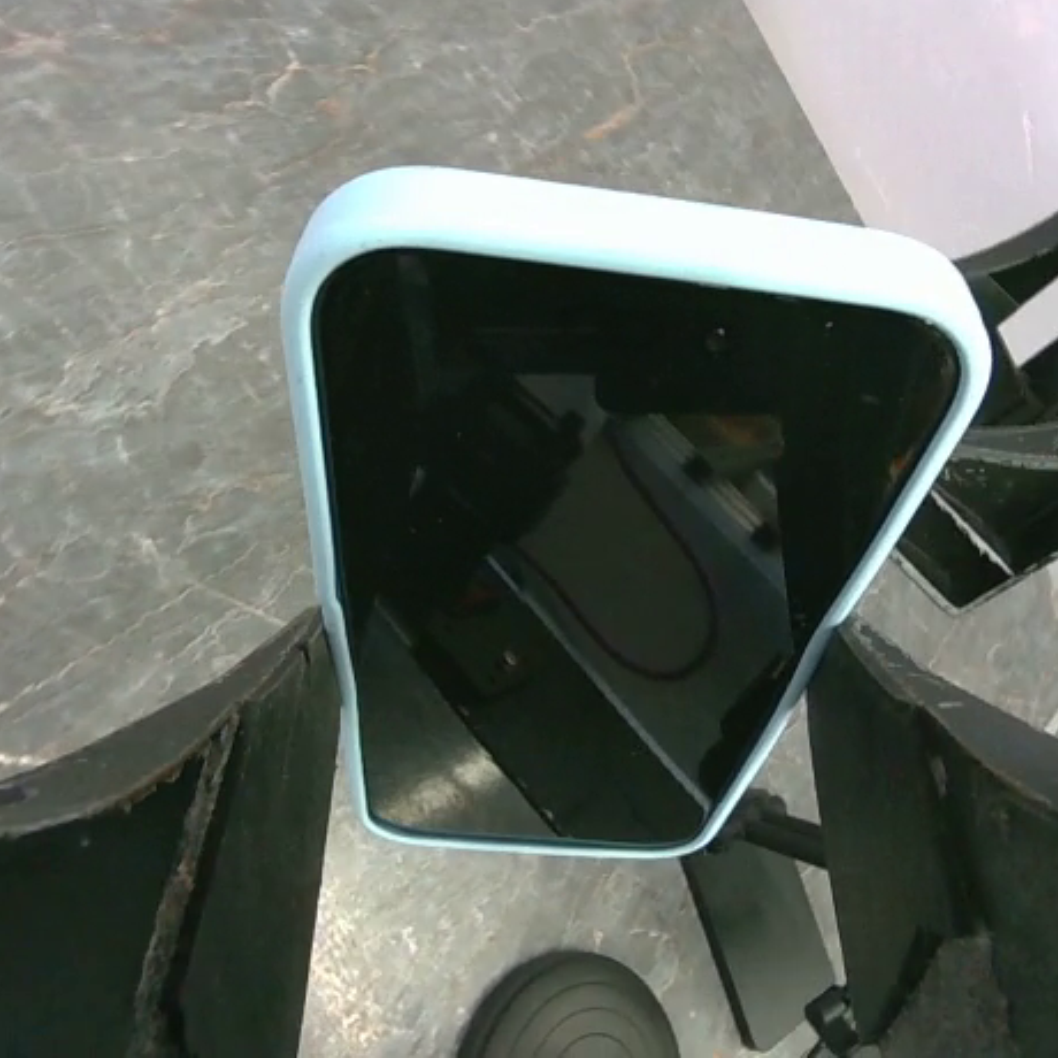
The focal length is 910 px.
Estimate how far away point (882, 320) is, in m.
0.089
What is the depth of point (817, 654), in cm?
13.6
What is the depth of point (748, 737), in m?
0.149
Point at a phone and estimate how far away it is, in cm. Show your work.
Pixel: (622, 438)
Edges: (304, 489), (879, 563)
Size in the image = √((879 - 304)² + (563 - 489)²) = 580 px
Real size ≈ 7.2 cm
Depth = focal length · real size / size in the image = 910 · 7.2 / 580 = 11.3 cm
